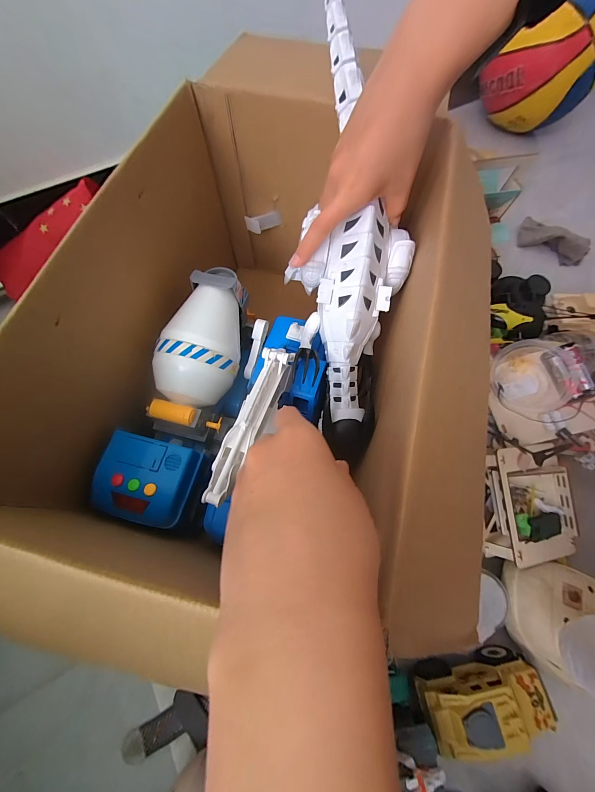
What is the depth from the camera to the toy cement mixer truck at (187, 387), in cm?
34.2
